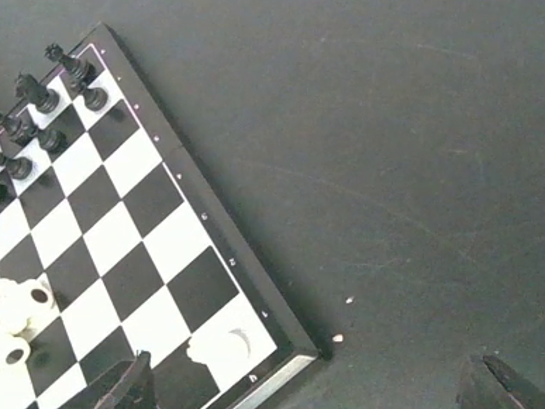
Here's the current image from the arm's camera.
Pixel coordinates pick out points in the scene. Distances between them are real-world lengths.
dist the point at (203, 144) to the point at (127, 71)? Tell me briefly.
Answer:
Estimated: 3.1 in.
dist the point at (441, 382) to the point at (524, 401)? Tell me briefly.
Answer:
Estimated: 6.3 in.
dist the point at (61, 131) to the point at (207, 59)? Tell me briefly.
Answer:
Estimated: 4.2 in.
